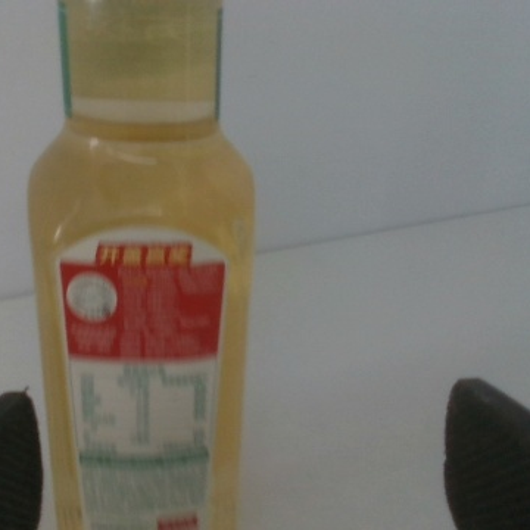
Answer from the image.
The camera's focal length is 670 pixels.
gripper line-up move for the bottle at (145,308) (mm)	23 to the left / 0 up
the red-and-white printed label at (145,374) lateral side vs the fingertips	left
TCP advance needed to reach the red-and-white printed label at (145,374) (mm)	58
